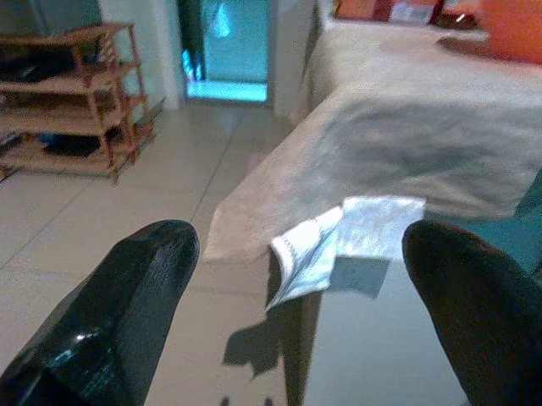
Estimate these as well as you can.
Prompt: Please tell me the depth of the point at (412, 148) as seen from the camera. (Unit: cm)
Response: 25.7

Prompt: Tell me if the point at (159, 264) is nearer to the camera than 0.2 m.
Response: Yes.

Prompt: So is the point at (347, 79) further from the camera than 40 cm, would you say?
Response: No.

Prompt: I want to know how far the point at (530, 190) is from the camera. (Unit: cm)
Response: 26.0

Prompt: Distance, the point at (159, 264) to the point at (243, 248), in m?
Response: 0.179

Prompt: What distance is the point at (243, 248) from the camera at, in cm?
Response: 25.3

